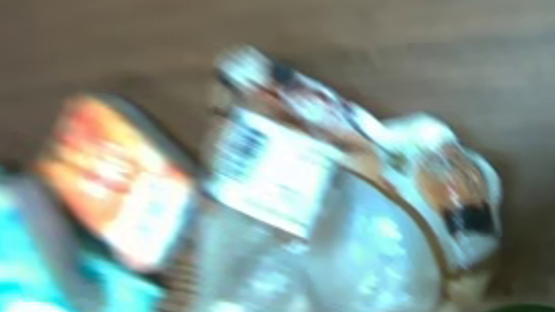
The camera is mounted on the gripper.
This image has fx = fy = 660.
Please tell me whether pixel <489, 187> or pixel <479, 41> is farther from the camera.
pixel <479, 41>

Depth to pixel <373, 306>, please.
About 25.5 cm.

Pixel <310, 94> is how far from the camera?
It's roughly 28.3 cm from the lens.

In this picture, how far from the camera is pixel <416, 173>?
That's 25.8 cm.

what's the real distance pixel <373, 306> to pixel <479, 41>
They're about 12.1 cm apart.

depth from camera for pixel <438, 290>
About 25.3 cm from the camera.

